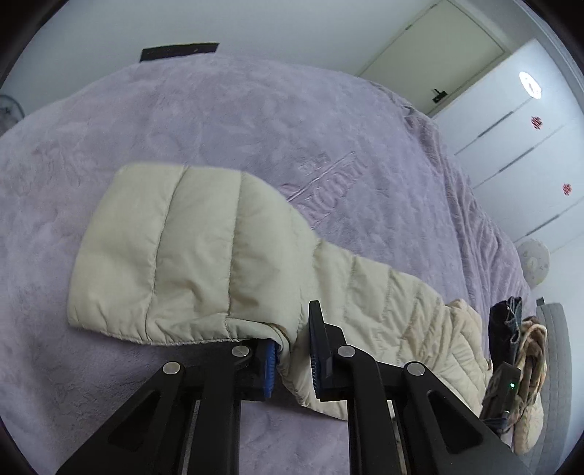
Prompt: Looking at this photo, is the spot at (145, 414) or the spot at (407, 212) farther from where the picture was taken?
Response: spot at (407, 212)

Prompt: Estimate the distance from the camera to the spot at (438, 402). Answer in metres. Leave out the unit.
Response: 0.047

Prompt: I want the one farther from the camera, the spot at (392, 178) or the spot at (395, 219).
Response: spot at (392, 178)

